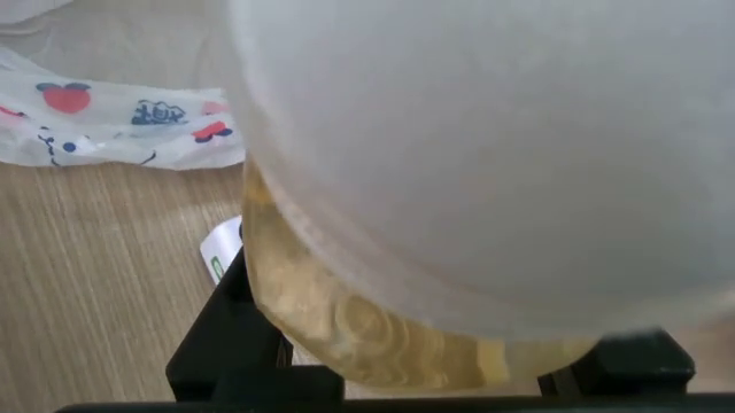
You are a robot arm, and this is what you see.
- What distance separates the spot at pixel 102,114 from the camera?
(A) 26.3 centimeters
(B) 13.7 centimeters
(C) 7.1 centimeters
- A
- What distance separates the spot at pixel 56,132 from the camera?
(A) 14.3 centimeters
(B) 24.9 centimeters
(C) 43.2 centimeters
- B
- What distance separates the spot at pixel 59,138 from the camera?
(A) 15.8 centimeters
(B) 25.1 centimeters
- B
- What distance separates the spot at pixel 240,360 from the camera?
(A) 15.8 centimeters
(B) 67.9 centimeters
(C) 7.6 centimeters
(D) 32.8 centimeters
- C
- What distance separates the spot at pixel 95,153 from the camera?
(A) 11.8 centimeters
(B) 24.7 centimeters
- B
- What distance separates the spot at pixel 94,224 from the camera?
(A) 25.0 centimeters
(B) 14.4 centimeters
- A
- Compute the depth of the spot at pixel 113,160 in camera coordinates.
(A) 40.7 centimeters
(B) 25.5 centimeters
- B
- Please give distance of the spot at pixel 59,138 from the spot at pixel 56,132.
- 0.4 centimeters.
